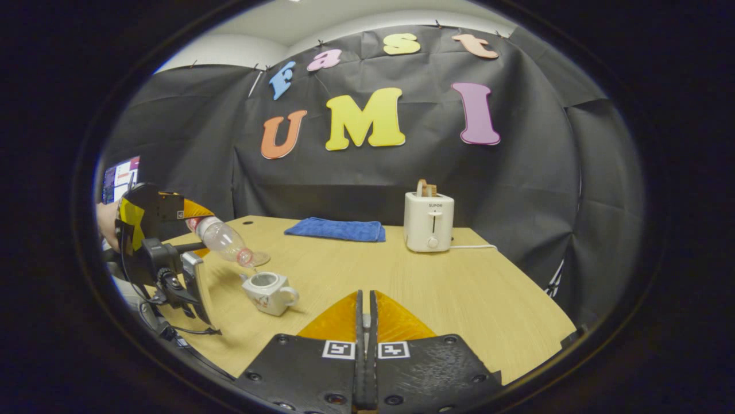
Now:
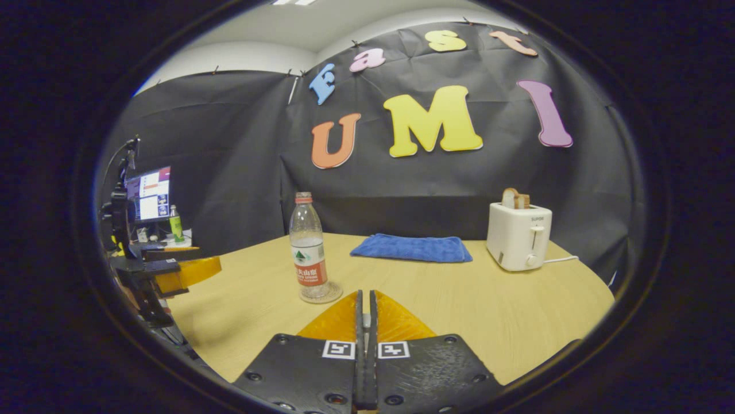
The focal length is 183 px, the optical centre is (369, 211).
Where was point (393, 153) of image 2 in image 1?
[328, 147]
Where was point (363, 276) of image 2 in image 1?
[288, 251]
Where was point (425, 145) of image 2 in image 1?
[355, 141]
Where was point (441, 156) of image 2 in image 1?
[368, 150]
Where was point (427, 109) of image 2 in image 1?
[362, 109]
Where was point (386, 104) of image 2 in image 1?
[328, 103]
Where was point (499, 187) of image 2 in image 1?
[415, 178]
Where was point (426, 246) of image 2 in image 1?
[348, 228]
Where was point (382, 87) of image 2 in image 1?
[329, 87]
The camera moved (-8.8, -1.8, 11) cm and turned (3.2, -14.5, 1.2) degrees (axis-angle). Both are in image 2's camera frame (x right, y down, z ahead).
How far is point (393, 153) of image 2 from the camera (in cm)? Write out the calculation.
Same point in image 1: (328, 147)
Lens distortion: too large to triangulate
Depth by eye ≈ 68.8 cm
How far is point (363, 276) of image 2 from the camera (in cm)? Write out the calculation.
Same point in image 1: (288, 251)
Lens distortion: too large to triangulate
Depth by eye ≈ 40.5 cm
